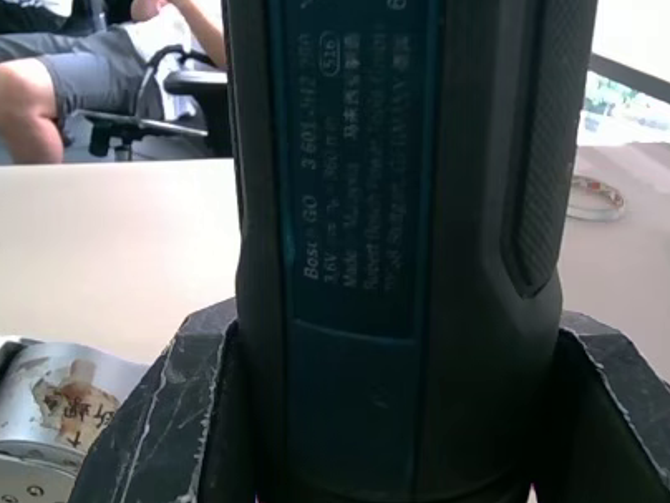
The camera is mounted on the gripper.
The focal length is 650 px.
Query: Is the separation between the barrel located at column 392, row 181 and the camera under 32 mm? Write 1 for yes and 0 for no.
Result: 0
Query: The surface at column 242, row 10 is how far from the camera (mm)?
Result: 61 mm
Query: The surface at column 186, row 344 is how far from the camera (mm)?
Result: 77 mm
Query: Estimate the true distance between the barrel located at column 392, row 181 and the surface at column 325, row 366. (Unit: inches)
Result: 0.8 in
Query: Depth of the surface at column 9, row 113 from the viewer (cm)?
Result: 142.3 cm
